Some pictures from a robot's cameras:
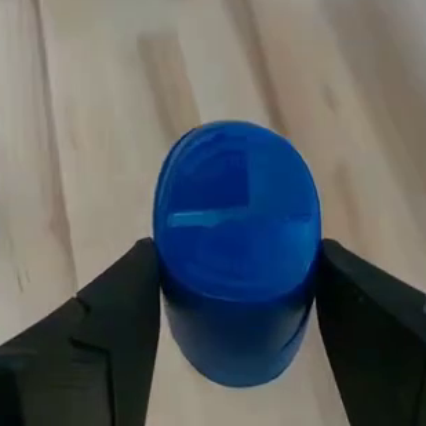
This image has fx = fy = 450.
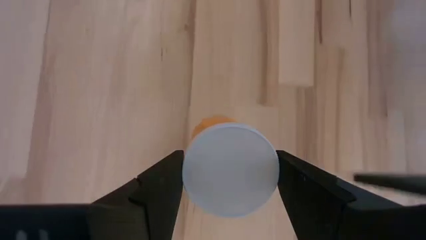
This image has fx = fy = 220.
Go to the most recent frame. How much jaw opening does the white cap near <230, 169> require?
Approximately 4.4 cm
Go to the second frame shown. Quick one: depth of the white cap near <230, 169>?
Approximately 9.7 cm
